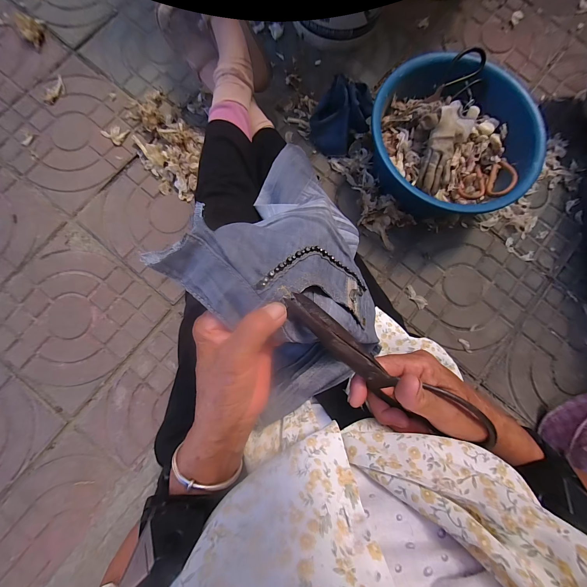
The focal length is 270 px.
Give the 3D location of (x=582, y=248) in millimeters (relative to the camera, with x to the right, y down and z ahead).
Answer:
(652, -102, 604)

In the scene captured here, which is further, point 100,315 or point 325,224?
point 100,315

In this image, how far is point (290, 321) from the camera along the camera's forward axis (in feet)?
0.702

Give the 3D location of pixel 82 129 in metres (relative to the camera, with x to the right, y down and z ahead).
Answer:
(-0.498, -0.388, 0.632)

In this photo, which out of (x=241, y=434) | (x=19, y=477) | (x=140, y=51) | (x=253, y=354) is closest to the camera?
(x=253, y=354)

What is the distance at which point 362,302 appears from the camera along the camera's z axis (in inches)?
11.24

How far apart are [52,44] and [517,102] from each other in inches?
41.82

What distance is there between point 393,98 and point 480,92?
0.195 metres

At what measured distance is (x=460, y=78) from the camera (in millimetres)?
541

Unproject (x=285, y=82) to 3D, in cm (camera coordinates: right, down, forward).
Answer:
(-2.0, -51.9, 65.8)

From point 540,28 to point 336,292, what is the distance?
101.4 centimetres

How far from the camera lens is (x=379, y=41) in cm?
67.8

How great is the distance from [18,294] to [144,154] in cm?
41.4

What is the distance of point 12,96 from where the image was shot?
0.639 metres

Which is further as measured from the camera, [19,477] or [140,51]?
[140,51]

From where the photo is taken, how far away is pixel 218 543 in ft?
0.515

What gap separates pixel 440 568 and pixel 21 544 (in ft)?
2.615

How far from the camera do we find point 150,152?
0.608 meters

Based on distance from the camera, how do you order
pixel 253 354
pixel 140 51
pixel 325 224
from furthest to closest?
pixel 140 51 → pixel 325 224 → pixel 253 354

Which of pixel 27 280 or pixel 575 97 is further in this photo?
pixel 575 97

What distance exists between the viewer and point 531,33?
69.1 cm

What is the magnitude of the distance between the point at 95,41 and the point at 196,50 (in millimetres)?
379

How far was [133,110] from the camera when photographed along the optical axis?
64.3 cm
